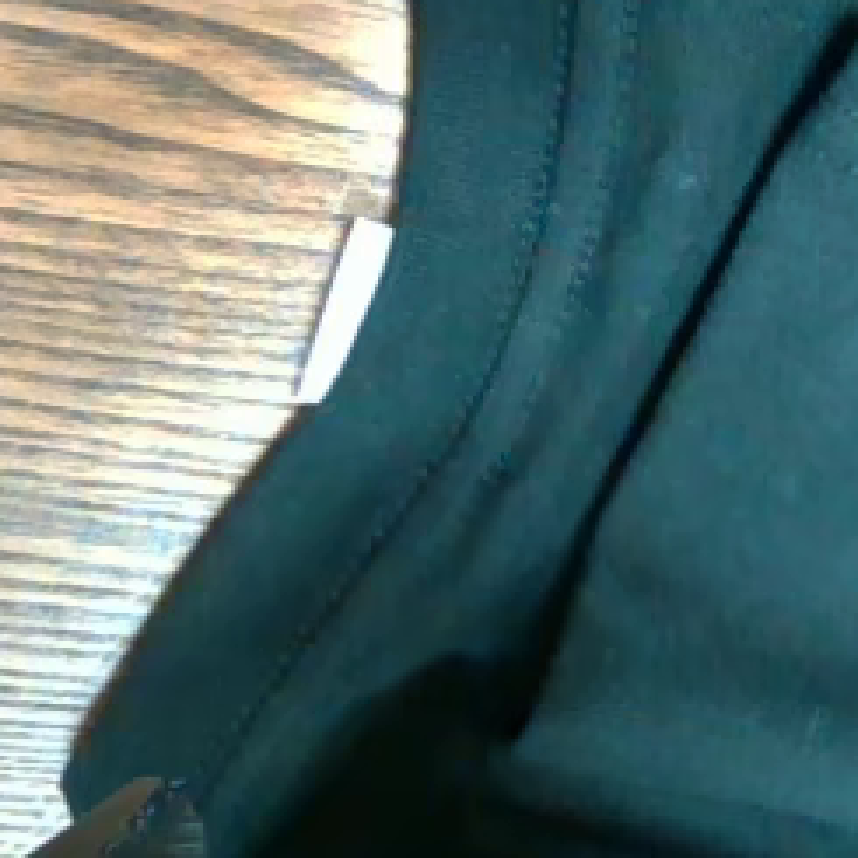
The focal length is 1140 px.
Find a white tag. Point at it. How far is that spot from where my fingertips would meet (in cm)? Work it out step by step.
Where the fingertips would meet: at (532, 843), depth: about 9.5 cm
White tag: at (365, 257), depth: about 15.2 cm
Forward = object depth - fingertip depth = 15.2 - 9.5 = 5.7 cm
Right of the fingertips: about -2.3 cm
Down from the fingertips: about -5.8 cm
Distance = sqrt(forward^2 + right^2 + down^2) = sqrt(5.7^2 + (-2.3)^2 + (-5.8)^2) = 8.5 cm
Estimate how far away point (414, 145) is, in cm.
14.8
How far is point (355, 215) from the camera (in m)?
0.150
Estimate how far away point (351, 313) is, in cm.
15.4
